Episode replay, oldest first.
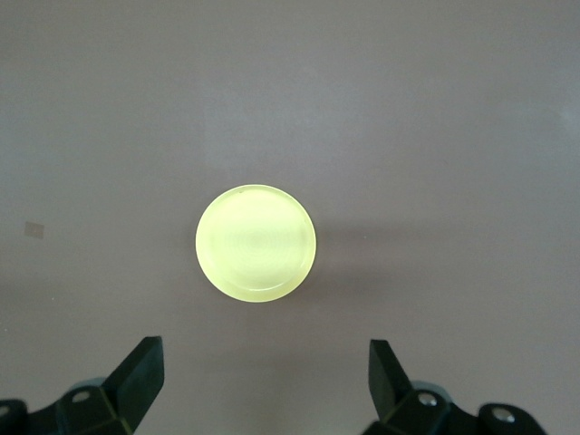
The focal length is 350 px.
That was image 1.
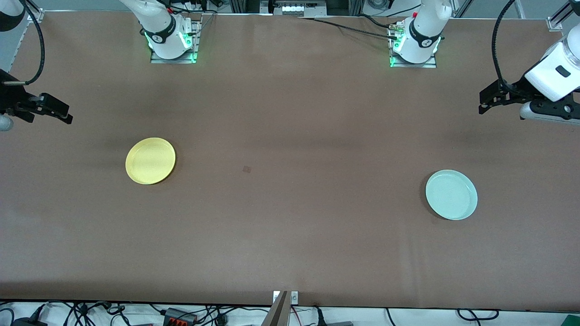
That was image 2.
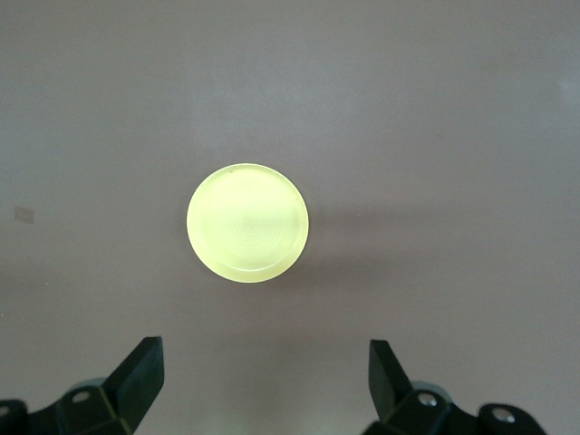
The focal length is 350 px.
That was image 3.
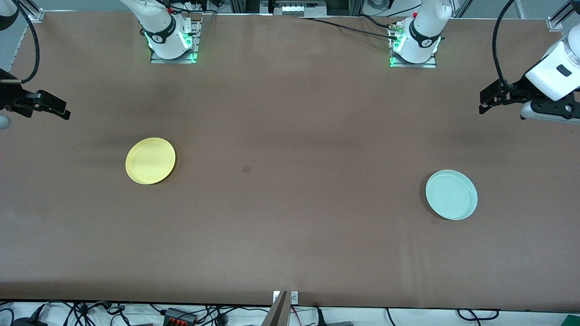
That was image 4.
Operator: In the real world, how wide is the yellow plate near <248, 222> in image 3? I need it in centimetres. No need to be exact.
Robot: Around 19 cm
